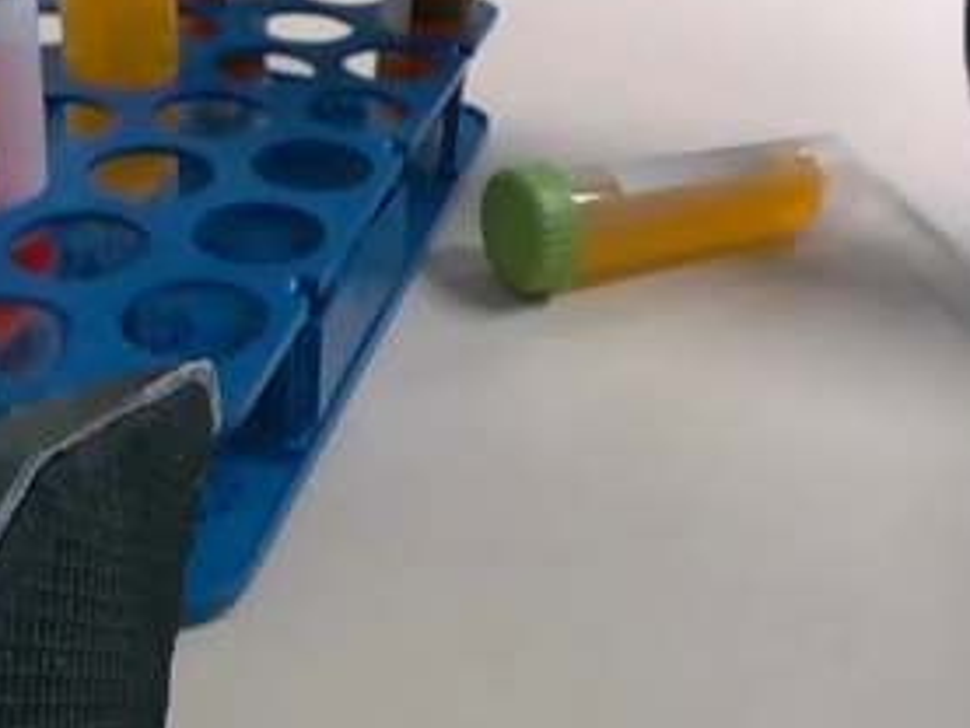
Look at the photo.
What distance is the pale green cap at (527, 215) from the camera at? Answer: Estimated at 14.0 in.
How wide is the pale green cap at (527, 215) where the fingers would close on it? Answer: Approximately 1.1 in.
